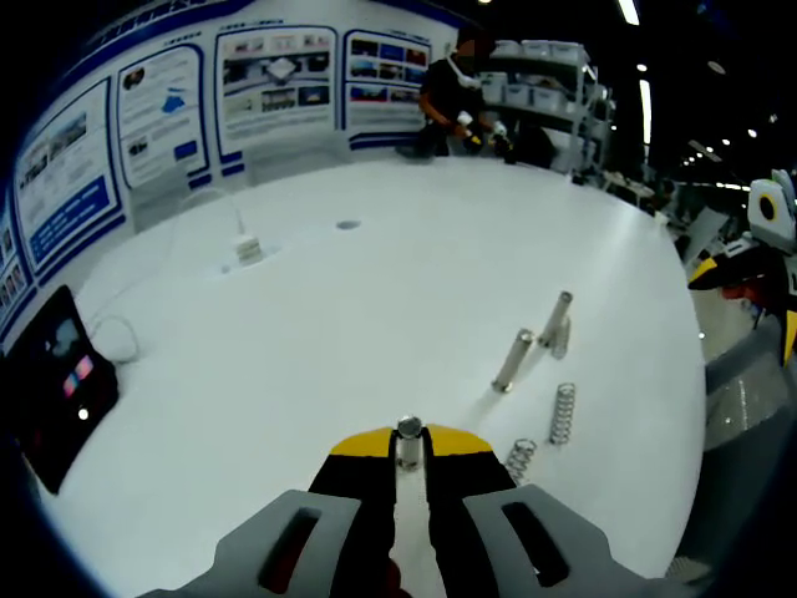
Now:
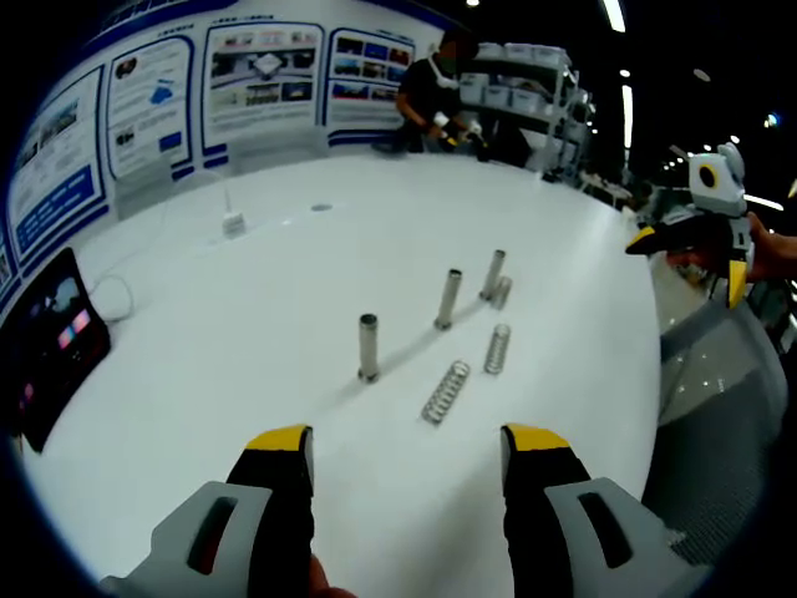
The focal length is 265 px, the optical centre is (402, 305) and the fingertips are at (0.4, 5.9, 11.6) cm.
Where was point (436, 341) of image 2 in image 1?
[496, 407]
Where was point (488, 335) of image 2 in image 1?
[551, 395]
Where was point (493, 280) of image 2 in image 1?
[555, 326]
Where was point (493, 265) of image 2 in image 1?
[557, 311]
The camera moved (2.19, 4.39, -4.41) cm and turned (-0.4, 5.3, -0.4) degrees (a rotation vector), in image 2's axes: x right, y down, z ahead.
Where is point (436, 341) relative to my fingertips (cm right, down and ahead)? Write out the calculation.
In image 1: (496, 407)
Lens distortion: too large to triangulate
Depth by eye: about 22.8 cm
Right of the camera = (x - centre x) * depth / focal length = (436 - 402) * 22.8 / 265 = 2.9 cm
Down from the camera = (y - centre y) * depth / focal length = (341 - 305) * 22.8 / 265 = 3.1 cm
Offset = (right, down, depth) - fingertips = (2.9, 3.1, 22.8) - (0.4, 5.9, 11.6) = (2.5, -2.8, 11.2) cm
If I closed now, would that point be between the fingertips? no
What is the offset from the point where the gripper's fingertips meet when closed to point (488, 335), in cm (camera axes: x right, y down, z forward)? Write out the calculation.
In image 1: (551, 395)
Lens distortion: too large to triangulate
Depth by eye: about 23.9 cm
Right of the camera: about 8.1 cm
Down from the camera: about 2.8 cm
Offset = (right, down, depth) - fingertips = (8.1, 2.8, 23.9) - (0.4, 5.9, 11.6) = (7.7, -3.1, 12.3) cm
If I closed now, would that point be between the fingertips? no
